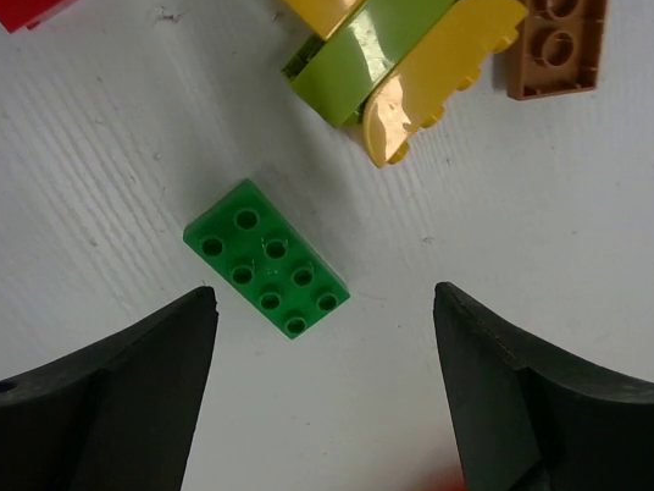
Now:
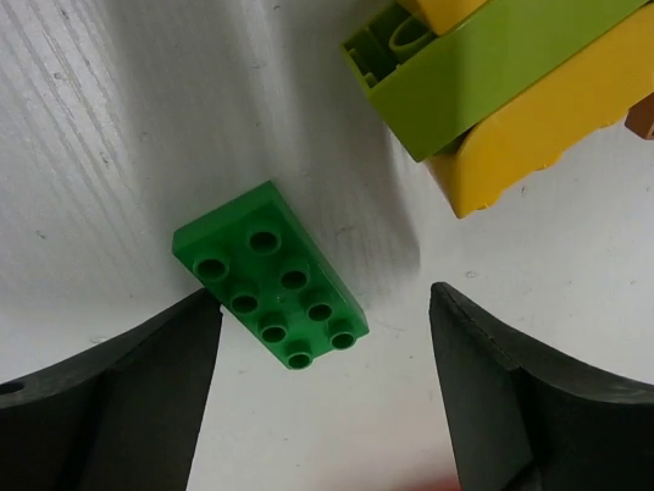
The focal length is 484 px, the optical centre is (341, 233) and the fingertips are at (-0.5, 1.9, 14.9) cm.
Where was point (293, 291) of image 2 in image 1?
[277, 260]
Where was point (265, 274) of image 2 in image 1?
[254, 248]
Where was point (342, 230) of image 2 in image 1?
[308, 209]
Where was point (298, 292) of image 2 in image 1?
[282, 262]
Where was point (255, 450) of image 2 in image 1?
[282, 436]
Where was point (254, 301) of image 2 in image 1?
[249, 272]
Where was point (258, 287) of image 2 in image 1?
[250, 260]
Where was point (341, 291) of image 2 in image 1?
[316, 259]
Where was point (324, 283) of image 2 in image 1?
[302, 254]
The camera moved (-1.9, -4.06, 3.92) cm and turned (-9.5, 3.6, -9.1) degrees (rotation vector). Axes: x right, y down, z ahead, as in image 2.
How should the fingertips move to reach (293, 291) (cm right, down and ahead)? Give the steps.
In image 1: (277, 260)
Lens distortion: small
Corrected for the turn = (277, 260) rotated by (9.5, -3.6, 9.1) degrees = (248, 167)
Parallax in y = 167 − 291 = -124 px
Pixels from centre = 167 − 233 = -66 px
Depth = (focal length × move down − pixels from centre × move ahead) / parallax = (484 × (-4.06) − (-66) × 3.92) / (-124) = (-1965.04 − (-258.72)) / (-124) = -1706.32 / (-124) = 13.8 cm
Right of the camera = (x − centre x) × depth / focal length = (293 − 341) × 13.8 / 484 = -1.4 cm
Down from the camera = (y − centre y) × depth / focal length = (291 − 233) × 13.8 / 484 = 1.7 cm
Offset = (right, down, depth) − fingertips = (-1.4, 1.7, 13.8) − (-0.5, 1.9, 14.9) = (-0.9, -0.2, -1.1) cm
Between the fingers? maybe
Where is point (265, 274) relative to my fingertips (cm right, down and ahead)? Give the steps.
In image 1: (254, 248)
Lens distortion: small
Corrected for the turn = (254, 248) rotated by (9.5, -3.6, 9.1) degrees = (226, 150)
Parallax in y = 150 − 274 = -124 px
Pixels from centre = 150 − 233 = -83 px
Depth = (focal length × move down − pixels from centre × move ahead) / parallax = (484 × (-4.06) − (-83) × 3.92) / (-124) = (-1965.04 − (-325.36)) / (-124) = -1639.68 / (-124) = 13.2 cm
Right of the camera = (x − centre x) × depth / focal length = (265 − 341) × 13.2 / 484 = -2.1 cm
Down from the camera = (y − centre y) × depth / focal length = (274 − 233) × 13.2 / 484 = 1.1 cm
Offset = (right, down, depth) − fingertips = (-2.1, 1.1, 13.2) − (-0.5, 1.9, 14.9) = (-1.6, -0.8, -1.7) cm
Between the fingers? no
